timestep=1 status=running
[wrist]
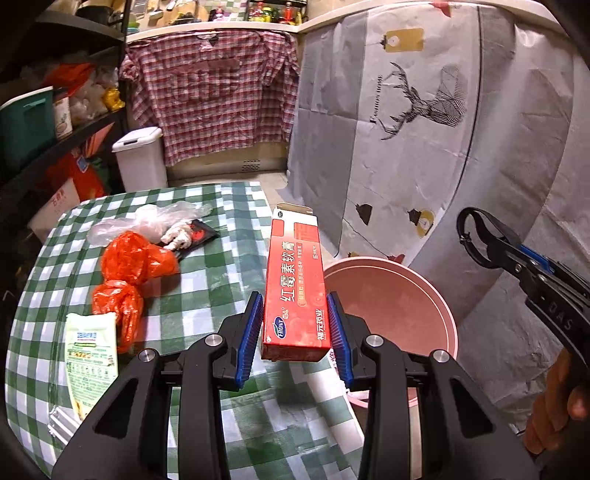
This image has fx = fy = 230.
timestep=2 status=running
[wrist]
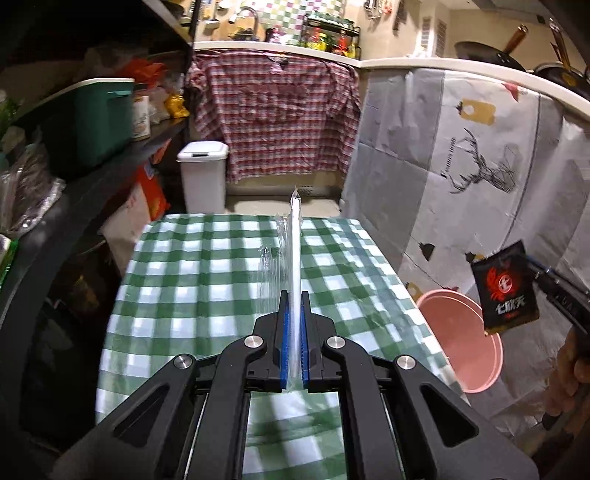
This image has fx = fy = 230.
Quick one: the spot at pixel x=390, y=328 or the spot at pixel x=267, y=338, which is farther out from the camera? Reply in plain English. The more distant is the spot at pixel x=390, y=328.
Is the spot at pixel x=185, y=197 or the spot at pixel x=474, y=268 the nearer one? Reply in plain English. The spot at pixel x=474, y=268, I think.
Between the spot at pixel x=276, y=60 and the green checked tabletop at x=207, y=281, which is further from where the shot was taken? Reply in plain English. Looks like the spot at pixel x=276, y=60.
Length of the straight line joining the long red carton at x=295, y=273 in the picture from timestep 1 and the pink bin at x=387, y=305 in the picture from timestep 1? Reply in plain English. I'd say 0.339 m.
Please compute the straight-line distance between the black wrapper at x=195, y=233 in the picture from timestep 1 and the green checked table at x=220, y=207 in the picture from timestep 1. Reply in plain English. Best guess: 0.084 m.
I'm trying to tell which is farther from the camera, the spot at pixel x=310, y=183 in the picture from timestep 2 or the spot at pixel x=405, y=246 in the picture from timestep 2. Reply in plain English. The spot at pixel x=310, y=183 in the picture from timestep 2, it's more distant.
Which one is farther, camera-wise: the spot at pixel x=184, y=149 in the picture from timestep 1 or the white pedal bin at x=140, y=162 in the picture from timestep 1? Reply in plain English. My answer is the spot at pixel x=184, y=149 in the picture from timestep 1.
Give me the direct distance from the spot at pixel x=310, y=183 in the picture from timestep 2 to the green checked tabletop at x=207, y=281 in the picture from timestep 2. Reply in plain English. They're about 1.055 m apart.
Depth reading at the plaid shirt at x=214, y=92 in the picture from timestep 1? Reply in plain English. 0.819 m.
